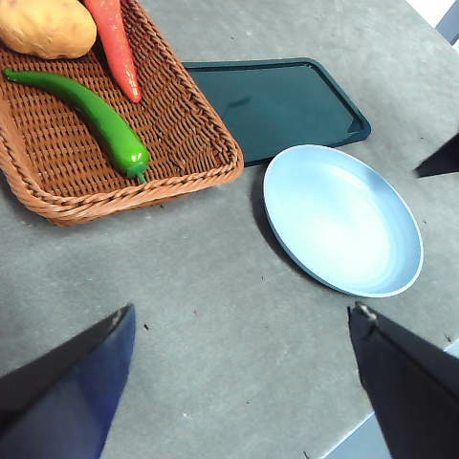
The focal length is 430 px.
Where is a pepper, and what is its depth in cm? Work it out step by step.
Location: (89, 113)
Endpoints: (33, 71), (148, 166)
Apparent size = √((148 − 33)² + (166 − 71)²) = 149 px
True size ≈ 14.0 cm
Distance = focal length × true size ÷ apparent size = 430 × 14.0 ÷ 149 = 40.4 cm
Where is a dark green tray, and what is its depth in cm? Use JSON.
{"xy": [274, 102], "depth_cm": 57.0}
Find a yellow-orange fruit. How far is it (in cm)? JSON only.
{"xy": [44, 27], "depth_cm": 39.9}
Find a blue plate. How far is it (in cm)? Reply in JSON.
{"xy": [341, 219], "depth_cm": 49.7}
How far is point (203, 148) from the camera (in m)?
0.419
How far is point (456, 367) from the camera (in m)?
0.090
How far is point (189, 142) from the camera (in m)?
0.427
